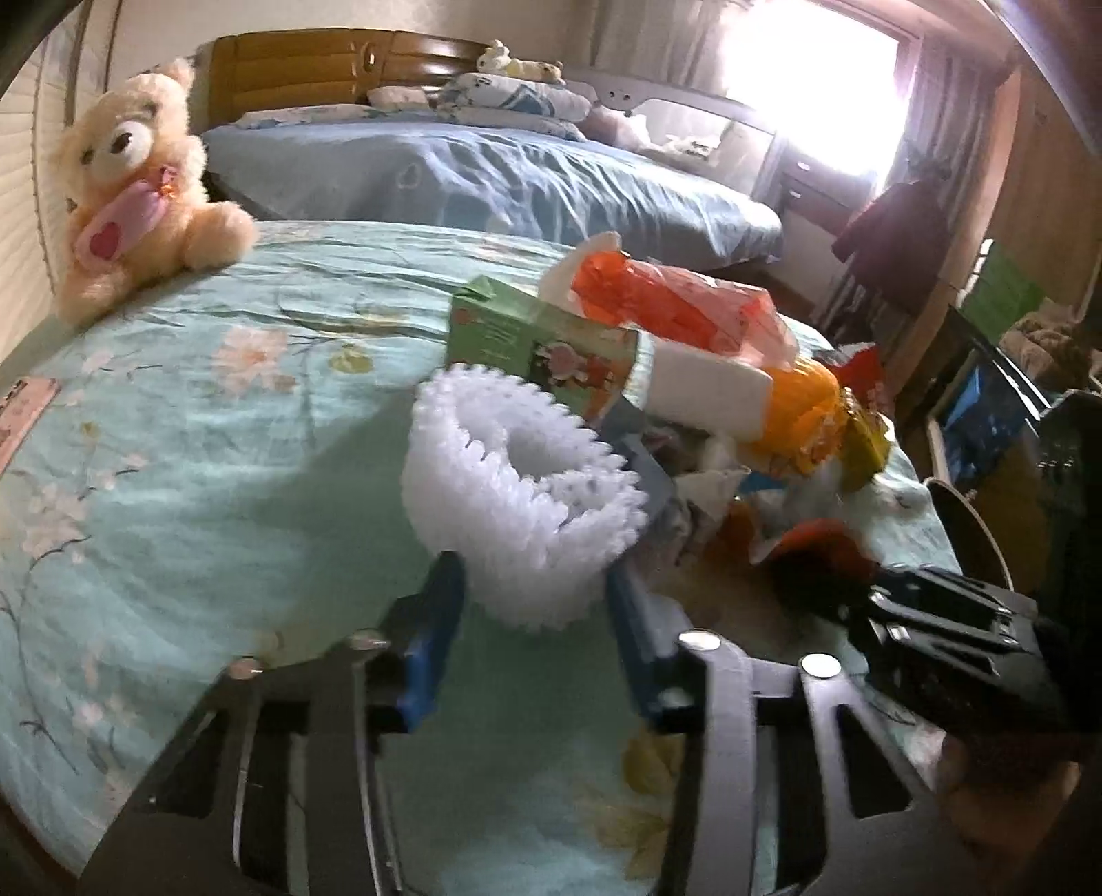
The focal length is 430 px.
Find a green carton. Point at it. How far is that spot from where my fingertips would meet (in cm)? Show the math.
Where the fingertips would meet: at (530, 564), depth: about 13.1 cm
Green carton: at (503, 328), depth: about 17.7 cm
Forward = object depth - fingertip depth = 17.7 - 13.1 = 4.6 cm
Right of the fingertips: about -1.2 cm
Down from the fingertips: about -8.8 cm
Total distance = sqrt(forward^2 + right^2 + down^2) = sqrt(4.6^2 + (-1.2)^2 + (-8.8)^2) = 10.0 cm
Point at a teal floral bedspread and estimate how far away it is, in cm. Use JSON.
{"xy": [200, 505], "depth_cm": 12.8}
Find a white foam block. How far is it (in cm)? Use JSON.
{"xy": [702, 390], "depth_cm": 14.8}
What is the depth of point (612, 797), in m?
0.09
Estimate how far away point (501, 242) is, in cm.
35.4
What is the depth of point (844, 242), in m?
1.46
